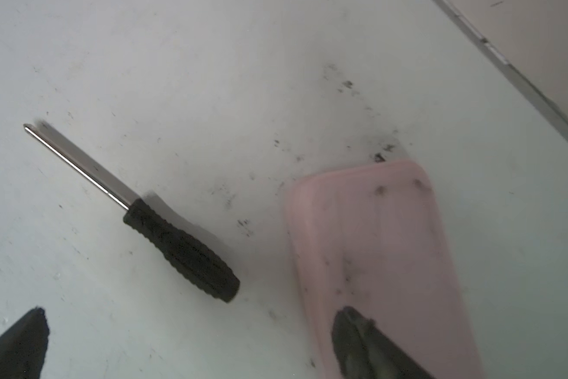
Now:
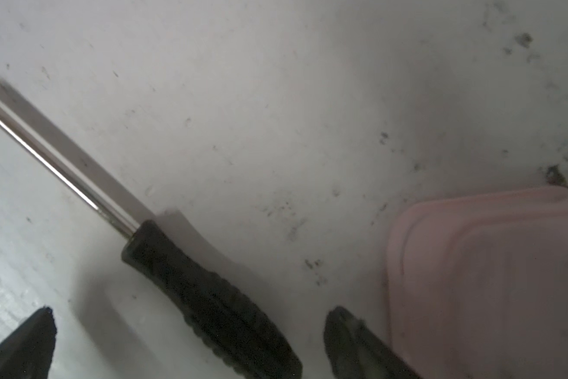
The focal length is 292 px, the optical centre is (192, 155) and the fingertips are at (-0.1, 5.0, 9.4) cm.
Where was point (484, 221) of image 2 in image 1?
[324, 177]
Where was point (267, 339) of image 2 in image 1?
[216, 263]
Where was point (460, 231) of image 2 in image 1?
[312, 184]
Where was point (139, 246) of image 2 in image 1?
[134, 210]
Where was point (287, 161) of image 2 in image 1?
[221, 160]
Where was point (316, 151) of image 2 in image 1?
[237, 153]
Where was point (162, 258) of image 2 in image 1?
[148, 217]
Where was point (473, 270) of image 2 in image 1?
[321, 203]
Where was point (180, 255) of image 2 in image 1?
[159, 218]
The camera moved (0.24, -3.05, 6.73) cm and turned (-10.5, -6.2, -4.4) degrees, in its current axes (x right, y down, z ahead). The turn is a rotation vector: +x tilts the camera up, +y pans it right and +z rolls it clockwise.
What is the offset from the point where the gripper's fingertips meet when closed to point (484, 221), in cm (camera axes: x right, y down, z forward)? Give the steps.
Match in image 1: (324, 177)
Lens distortion: small
With the camera's turn undone = (324, 177) rotated by (10.5, 6.2, 4.4) degrees = (364, 135)
Parallax in x = 364 - 484 = -120 px
Pixels from centre = 364 - 192 = 172 px
Depth = (focal length * move right - pixels from centre * move ahead) / parallax = (292 * 0.24 - 172 * 6.73) / (-120) = (70.08 - 1157.56) / (-120) = -1087.48 / (-120) = 9.1 cm
Right of the camera ~ 9.1 cm
Down from the camera ~ 1.9 cm
Offset = (right, down, depth) - fingertips = (9.1, 1.9, 9.1) - (-0.1, 5.0, 9.4) = (9.2, -3.1, -0.3) cm
Between the fingers? no
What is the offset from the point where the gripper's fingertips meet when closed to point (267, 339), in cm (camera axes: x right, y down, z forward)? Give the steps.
Match in image 1: (216, 263)
Lens distortion: small
With the camera's turn undone = (216, 263) rotated by (10.5, 6.2, 4.4) degrees = (240, 209)
Parallax in y = 209 - 339 = -130 px
Pixels from centre = 209 - 155 = 54 px
Depth = (focal length * move down - pixels from centre * move ahead) / parallax = (292 * (-3.05) - 54 * 6.73) / (-130) = (-890.6 - 363.42) / (-130) = -1254.02 / (-130) = 9.6 cm
Right of the camera ~ 2.5 cm
Down from the camera ~ 5.7 cm
Offset = (right, down, depth) - fingertips = (2.5, 5.7, 9.6) - (-0.1, 5.0, 9.4) = (2.6, 0.7, 0.2) cm
Between the fingers? maybe
